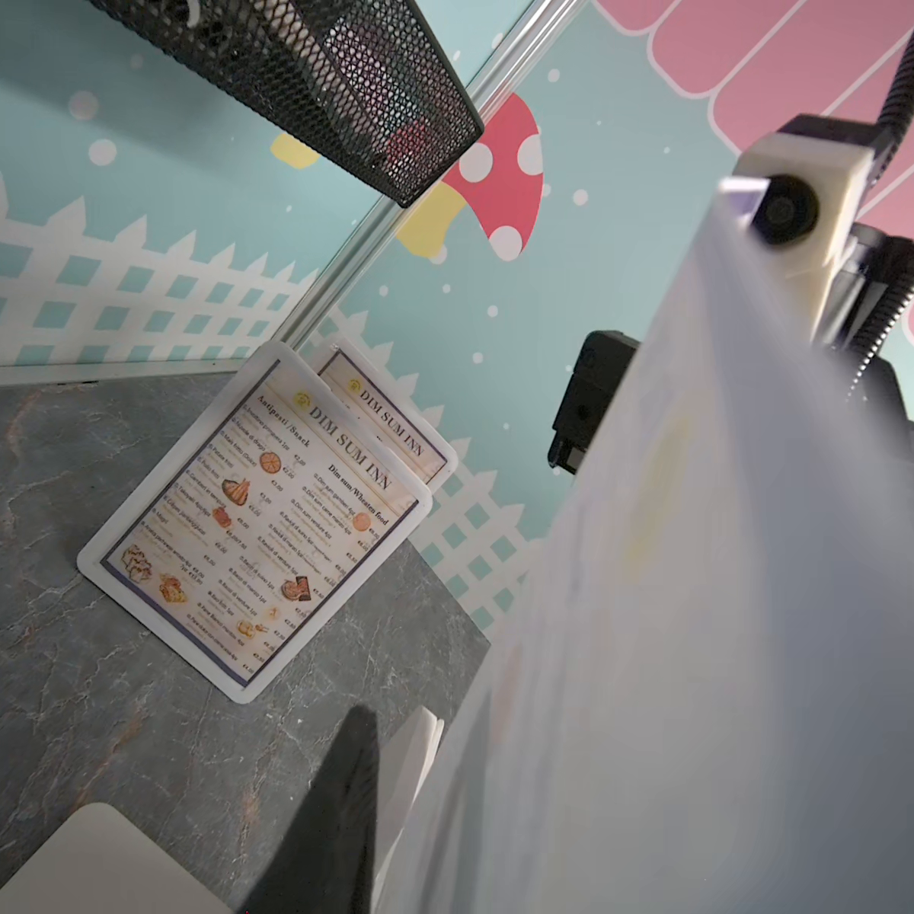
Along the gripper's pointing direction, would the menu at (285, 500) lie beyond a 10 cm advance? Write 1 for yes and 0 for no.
1
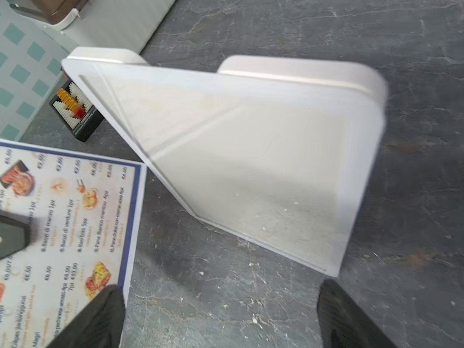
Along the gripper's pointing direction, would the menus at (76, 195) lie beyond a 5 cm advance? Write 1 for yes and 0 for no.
1
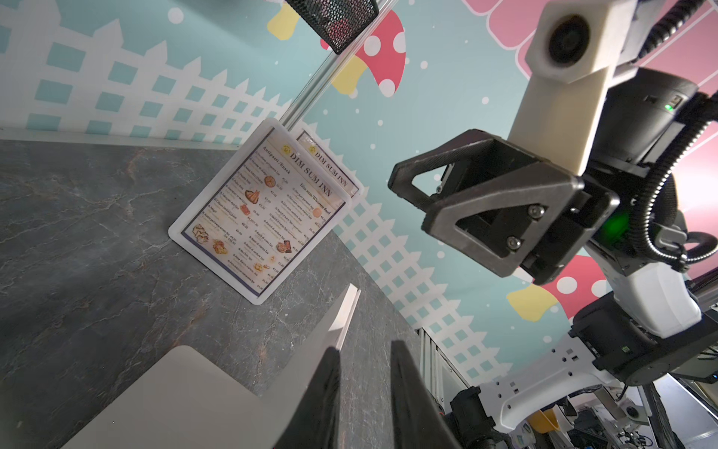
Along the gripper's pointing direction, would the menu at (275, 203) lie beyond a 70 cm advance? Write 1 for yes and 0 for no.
0
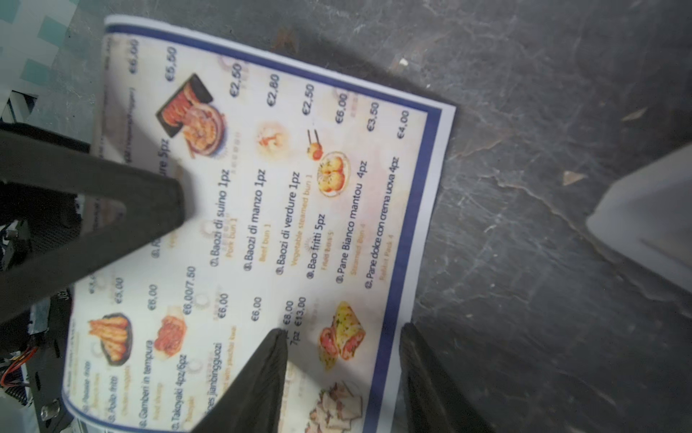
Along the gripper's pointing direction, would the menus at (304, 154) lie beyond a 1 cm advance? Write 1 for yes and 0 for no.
1
